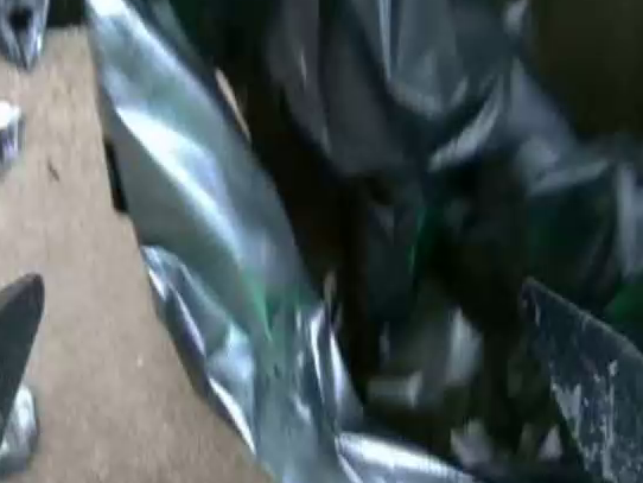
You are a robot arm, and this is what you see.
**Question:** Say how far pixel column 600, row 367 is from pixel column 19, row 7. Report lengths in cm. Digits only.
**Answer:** 53.7

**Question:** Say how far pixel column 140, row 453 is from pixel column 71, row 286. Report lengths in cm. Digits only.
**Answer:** 11.4

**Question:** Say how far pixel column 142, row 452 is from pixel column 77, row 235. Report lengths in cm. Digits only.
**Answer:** 14.7

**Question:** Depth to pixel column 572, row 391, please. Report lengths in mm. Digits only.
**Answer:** 116

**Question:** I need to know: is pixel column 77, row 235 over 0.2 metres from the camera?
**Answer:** yes

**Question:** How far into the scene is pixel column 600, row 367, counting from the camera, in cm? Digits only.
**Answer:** 10.9

